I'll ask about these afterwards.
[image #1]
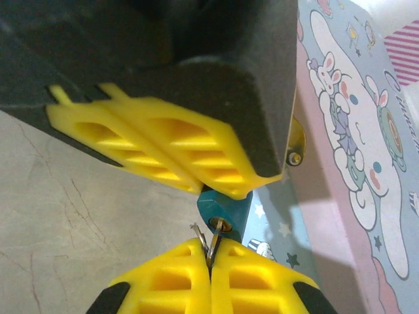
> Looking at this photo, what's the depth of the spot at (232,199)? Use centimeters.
8.5 cm
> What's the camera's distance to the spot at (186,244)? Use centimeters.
8.6 cm
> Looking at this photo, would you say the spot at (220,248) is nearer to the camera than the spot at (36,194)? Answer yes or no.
yes
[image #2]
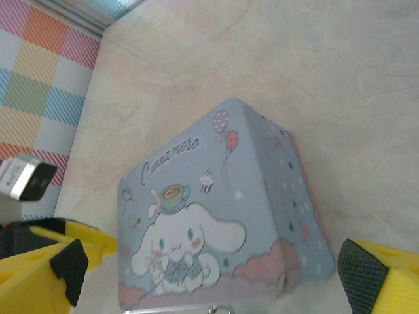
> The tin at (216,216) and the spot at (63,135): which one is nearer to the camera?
the tin at (216,216)
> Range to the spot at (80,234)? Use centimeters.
28.7 cm
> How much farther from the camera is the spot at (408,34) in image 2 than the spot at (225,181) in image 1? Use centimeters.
10.9 cm
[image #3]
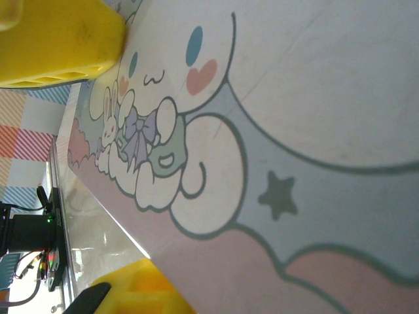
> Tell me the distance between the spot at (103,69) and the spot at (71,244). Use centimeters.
35.5 cm
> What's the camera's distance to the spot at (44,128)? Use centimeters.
65.4 cm
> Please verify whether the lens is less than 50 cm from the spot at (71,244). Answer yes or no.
yes
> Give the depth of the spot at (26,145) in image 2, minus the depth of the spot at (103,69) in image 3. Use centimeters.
56.1 cm
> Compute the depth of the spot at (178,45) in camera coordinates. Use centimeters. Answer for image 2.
39.7 cm
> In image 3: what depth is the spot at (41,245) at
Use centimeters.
41.8 cm
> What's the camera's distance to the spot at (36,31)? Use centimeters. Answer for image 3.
8.8 cm
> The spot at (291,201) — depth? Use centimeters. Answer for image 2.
16.6 cm
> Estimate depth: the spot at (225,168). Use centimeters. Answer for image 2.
17.2 cm
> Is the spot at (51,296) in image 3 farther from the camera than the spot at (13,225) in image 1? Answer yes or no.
yes
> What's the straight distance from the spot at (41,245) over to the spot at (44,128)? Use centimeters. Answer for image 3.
35.5 cm
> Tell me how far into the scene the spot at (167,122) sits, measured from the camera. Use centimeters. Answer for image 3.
6.7 cm
